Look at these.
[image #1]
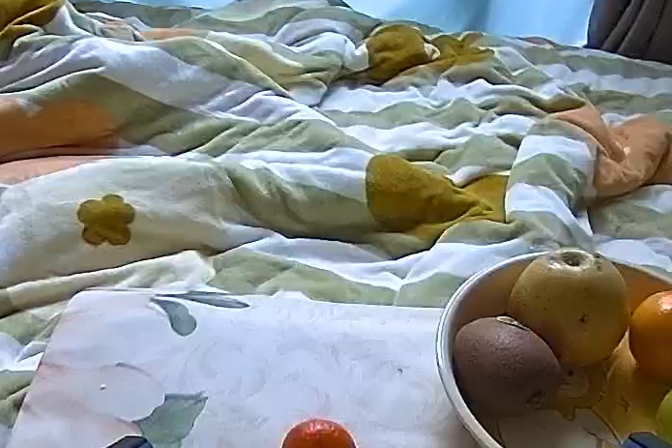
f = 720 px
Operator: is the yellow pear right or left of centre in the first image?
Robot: Right.
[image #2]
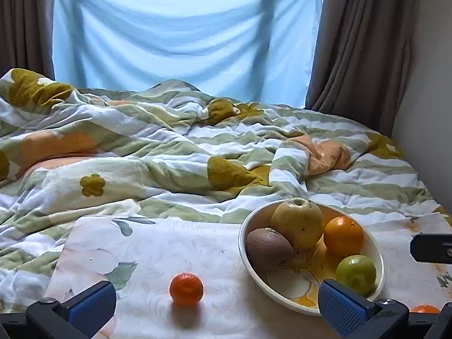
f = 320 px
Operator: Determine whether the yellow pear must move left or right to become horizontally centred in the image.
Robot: Left.
